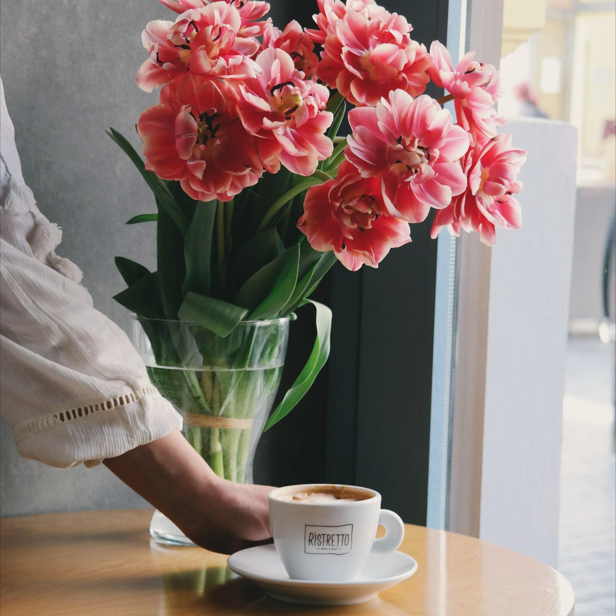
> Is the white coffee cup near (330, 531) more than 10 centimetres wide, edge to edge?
no
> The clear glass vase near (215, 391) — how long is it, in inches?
about 8.0 inches
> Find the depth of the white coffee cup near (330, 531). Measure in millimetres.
about 1065 millimetres
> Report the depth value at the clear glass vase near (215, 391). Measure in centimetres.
about 121.5 centimetres
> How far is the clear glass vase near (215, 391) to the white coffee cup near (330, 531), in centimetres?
about 21.4 centimetres
